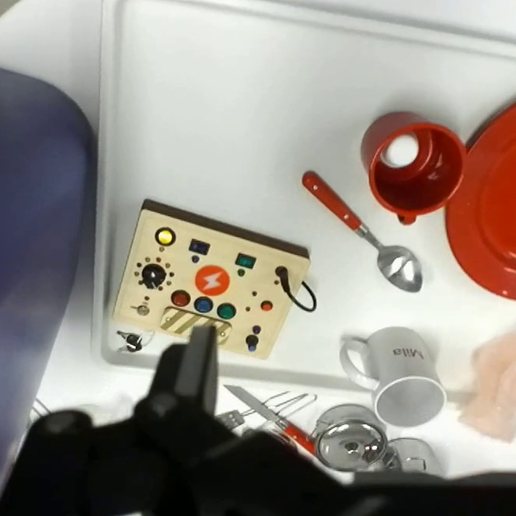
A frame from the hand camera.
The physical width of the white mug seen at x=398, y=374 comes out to 8.3 cm.
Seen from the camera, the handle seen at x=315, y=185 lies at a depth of 61.3 cm.
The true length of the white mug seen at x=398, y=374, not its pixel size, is 12.0 cm.
